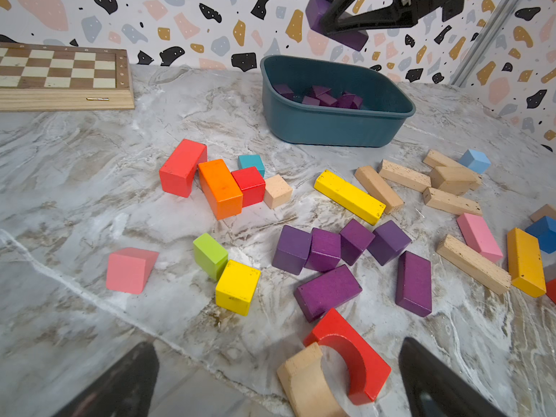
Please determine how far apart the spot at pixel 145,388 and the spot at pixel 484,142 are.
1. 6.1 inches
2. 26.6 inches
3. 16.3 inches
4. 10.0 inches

2. 26.6 inches

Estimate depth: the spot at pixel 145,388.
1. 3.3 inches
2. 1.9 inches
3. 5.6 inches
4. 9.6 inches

1. 3.3 inches

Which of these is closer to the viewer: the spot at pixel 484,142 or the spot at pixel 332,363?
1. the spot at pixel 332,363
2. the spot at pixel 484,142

1. the spot at pixel 332,363

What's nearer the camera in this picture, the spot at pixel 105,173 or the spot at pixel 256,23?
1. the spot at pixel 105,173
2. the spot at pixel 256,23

1. the spot at pixel 105,173

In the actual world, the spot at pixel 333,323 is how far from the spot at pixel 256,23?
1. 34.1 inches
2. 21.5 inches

2. 21.5 inches

